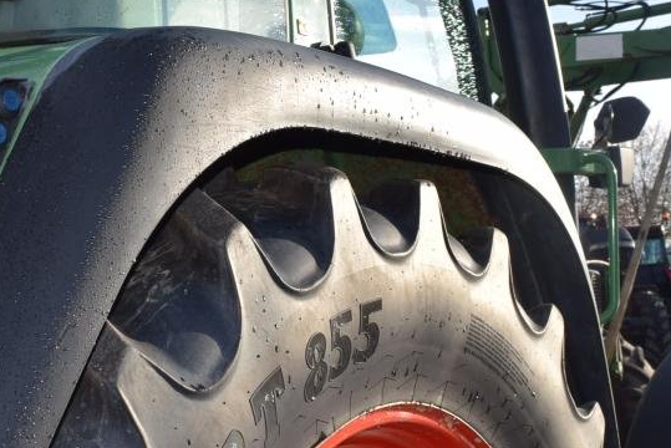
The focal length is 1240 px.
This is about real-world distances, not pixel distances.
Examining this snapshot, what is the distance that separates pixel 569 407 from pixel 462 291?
1.28 feet

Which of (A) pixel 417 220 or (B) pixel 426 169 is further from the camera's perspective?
(B) pixel 426 169

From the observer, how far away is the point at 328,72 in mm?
1791

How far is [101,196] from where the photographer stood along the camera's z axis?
1.40m

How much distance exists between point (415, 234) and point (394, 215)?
9 centimetres

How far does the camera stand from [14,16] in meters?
1.89

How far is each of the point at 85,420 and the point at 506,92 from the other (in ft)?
6.86

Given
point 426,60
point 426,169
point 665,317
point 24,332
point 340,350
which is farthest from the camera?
point 665,317

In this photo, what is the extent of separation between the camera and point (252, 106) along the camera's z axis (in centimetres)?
160

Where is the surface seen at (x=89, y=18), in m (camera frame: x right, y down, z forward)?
(-0.40, -0.33, 1.96)

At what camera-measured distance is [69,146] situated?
4.68 feet

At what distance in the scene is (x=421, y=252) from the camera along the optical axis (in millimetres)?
1847

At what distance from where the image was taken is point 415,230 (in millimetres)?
1873

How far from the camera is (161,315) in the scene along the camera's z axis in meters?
1.47

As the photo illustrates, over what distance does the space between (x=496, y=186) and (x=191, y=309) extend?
3.60ft

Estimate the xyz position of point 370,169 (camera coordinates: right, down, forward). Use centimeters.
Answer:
(6, -10, 227)

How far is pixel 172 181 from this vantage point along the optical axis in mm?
1464

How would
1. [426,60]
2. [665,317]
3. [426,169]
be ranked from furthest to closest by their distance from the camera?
[665,317] > [426,60] > [426,169]

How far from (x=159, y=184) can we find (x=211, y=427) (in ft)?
0.93

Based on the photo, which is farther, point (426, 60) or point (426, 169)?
point (426, 60)

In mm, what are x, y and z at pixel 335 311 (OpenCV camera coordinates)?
(-1, 113, 1633)

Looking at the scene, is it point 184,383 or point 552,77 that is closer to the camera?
point 184,383

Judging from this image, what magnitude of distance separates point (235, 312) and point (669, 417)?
6.41 feet
